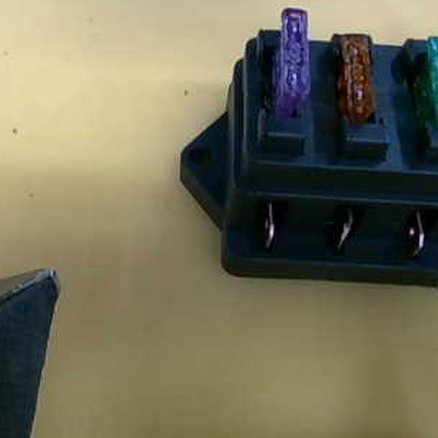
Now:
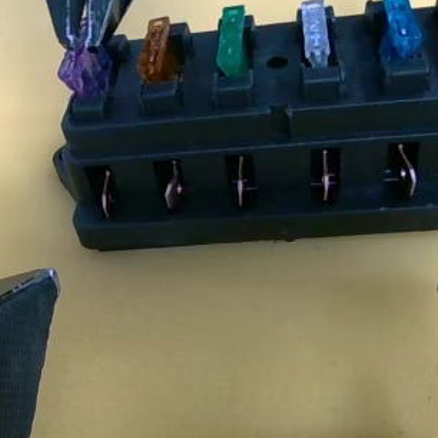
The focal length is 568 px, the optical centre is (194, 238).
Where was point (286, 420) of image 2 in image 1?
out of view
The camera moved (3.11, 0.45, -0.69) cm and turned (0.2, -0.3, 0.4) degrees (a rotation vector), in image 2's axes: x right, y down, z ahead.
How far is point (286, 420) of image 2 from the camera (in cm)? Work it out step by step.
Same point in image 1: out of view, so can't triangulate
Depth by eye ~ 10.6 cm
